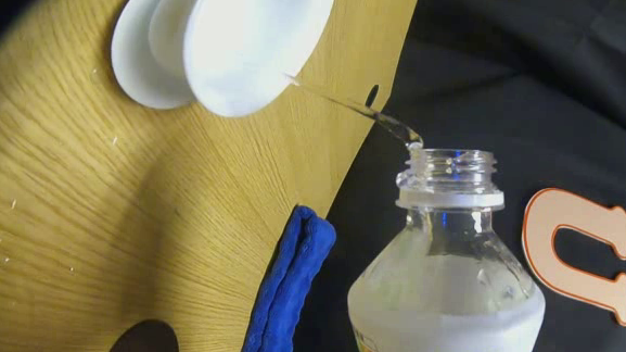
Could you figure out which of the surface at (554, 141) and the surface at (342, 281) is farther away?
I think the surface at (554, 141).
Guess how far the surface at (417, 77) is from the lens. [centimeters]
Maybe 73 centimetres.
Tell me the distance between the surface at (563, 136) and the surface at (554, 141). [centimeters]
Close to 4 centimetres.
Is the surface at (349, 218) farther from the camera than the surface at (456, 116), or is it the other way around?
Farther: the surface at (456, 116)
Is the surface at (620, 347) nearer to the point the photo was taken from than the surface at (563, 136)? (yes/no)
yes
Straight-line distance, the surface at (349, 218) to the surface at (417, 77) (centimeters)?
Best guess: 41 centimetres.
